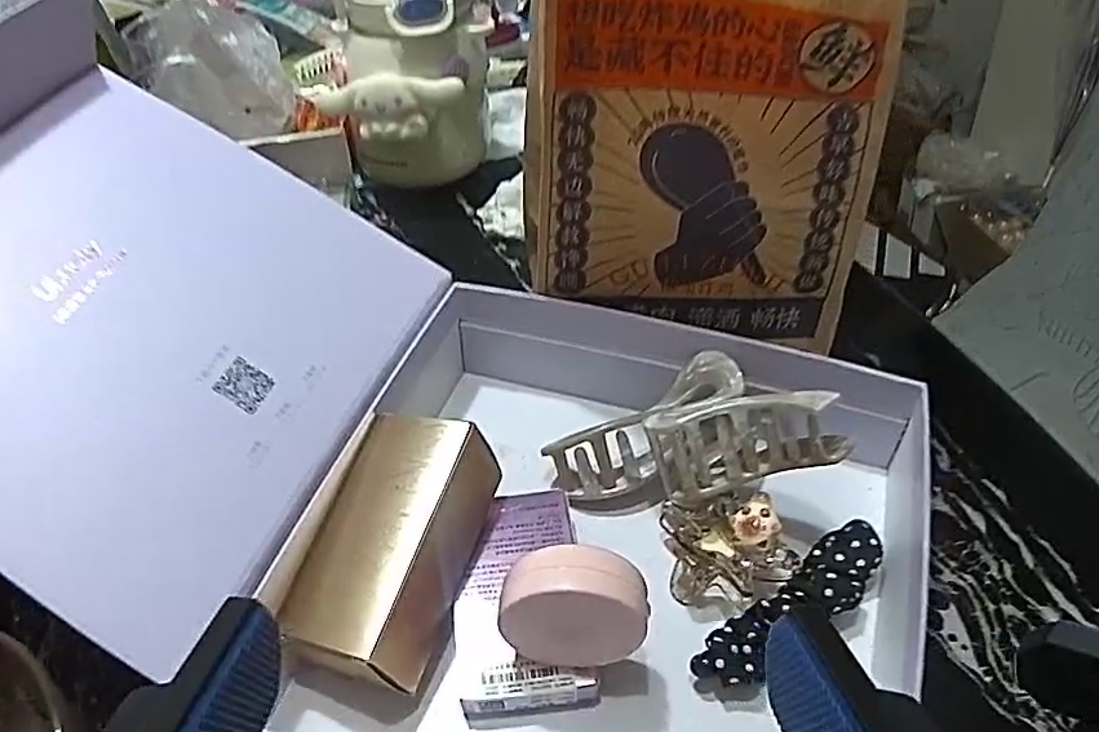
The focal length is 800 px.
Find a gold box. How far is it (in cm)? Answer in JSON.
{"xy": [372, 595], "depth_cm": 26.1}
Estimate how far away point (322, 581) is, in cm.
27.1
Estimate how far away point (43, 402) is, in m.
0.248
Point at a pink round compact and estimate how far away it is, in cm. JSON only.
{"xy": [572, 607], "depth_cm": 24.8}
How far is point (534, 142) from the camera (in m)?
0.317
